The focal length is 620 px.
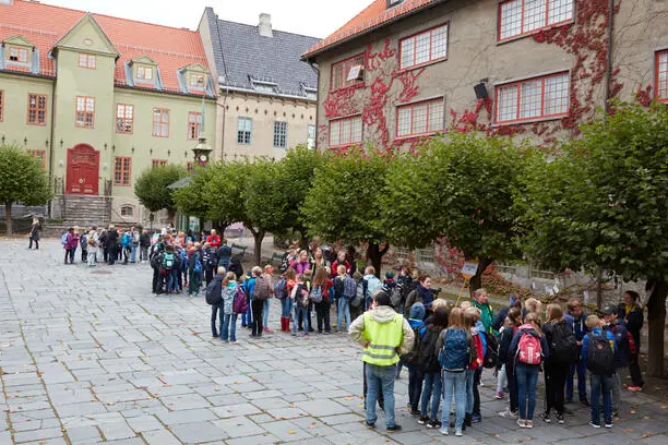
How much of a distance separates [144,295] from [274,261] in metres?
8.24

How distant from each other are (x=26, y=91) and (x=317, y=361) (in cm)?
4004

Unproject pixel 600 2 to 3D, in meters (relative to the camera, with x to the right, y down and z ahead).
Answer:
(7.77, -6.41, 18.14)

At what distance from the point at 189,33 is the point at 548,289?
4310 centimetres

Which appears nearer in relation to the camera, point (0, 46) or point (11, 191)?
point (11, 191)

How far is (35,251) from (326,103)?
16309mm

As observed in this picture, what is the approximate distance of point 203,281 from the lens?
22.1 meters

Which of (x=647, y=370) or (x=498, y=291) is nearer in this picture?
(x=647, y=370)

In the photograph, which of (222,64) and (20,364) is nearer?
(20,364)

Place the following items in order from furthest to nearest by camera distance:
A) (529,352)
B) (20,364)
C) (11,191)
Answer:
(11,191) > (20,364) > (529,352)

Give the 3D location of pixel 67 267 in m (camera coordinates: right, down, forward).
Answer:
(-10.90, 1.85, 25.00)

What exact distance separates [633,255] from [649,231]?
0.57 meters

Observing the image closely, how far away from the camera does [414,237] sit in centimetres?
1597

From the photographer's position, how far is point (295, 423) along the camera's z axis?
8.61 meters

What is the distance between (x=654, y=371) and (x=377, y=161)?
9.95m

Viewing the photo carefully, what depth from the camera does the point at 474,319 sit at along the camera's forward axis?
8692mm

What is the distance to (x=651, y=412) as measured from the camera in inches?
403

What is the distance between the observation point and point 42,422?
27.0 feet

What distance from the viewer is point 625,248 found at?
1046 cm

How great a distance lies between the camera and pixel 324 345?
1400cm

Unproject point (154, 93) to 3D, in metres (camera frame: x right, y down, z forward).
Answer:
(-14.21, -10.24, 48.39)

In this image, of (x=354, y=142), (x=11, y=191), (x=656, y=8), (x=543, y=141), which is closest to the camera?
(x=656, y=8)

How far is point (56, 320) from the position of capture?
48.9 ft
